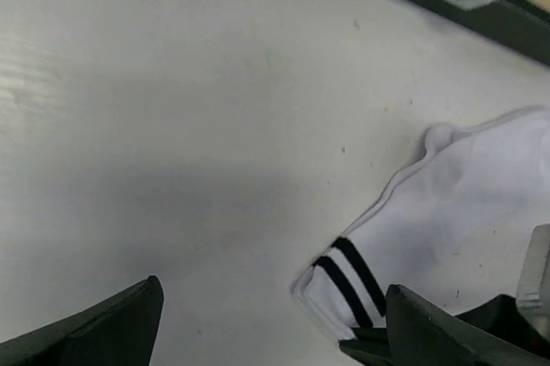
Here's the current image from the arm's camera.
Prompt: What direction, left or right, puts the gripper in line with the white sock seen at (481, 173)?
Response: Right.

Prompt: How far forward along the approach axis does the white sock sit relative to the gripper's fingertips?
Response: 17.8 cm.

